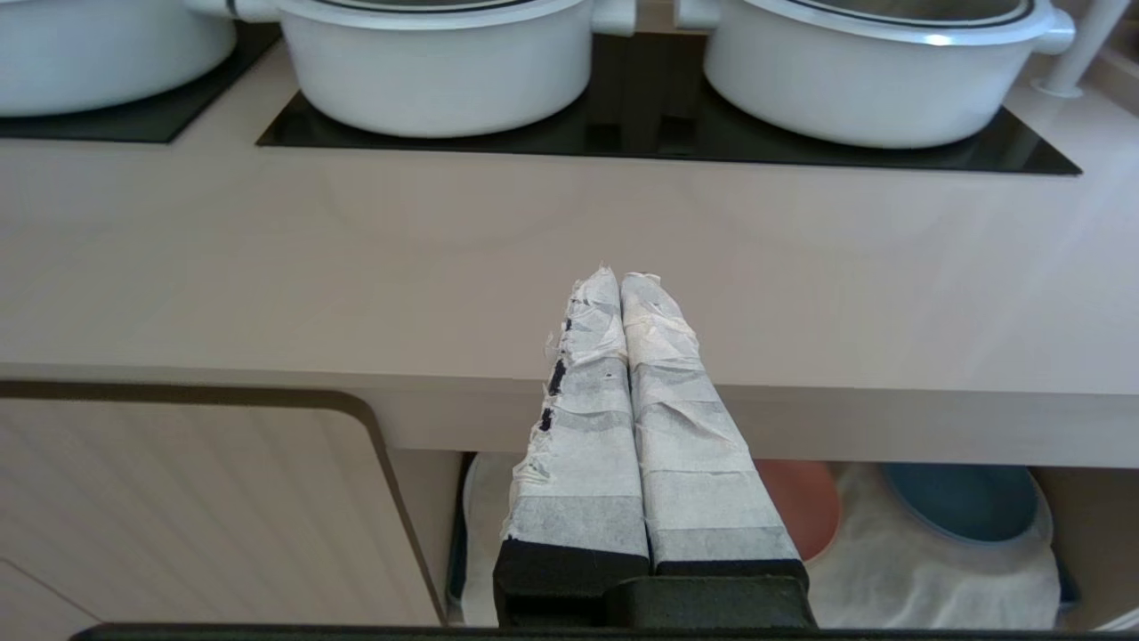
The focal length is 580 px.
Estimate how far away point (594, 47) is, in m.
0.762
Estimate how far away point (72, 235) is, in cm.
45.5
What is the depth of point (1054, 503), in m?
0.766
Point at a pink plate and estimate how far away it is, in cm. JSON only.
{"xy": [804, 507], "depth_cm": 76.7}
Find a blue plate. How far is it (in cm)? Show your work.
Position in the image: (969, 504)
Endpoints: (903, 501), (1038, 505)
Span in the image = √((1038 - 903)² + (505 - 501)²) = 135 px
Real span ≈ 17.6 cm
Depth = focal length · real span / span in the image = 580 · 17.6 / 135 = 75.6 cm
